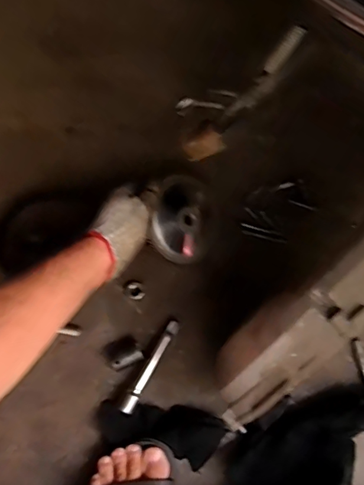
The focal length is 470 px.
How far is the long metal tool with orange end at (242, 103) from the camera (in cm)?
47.6
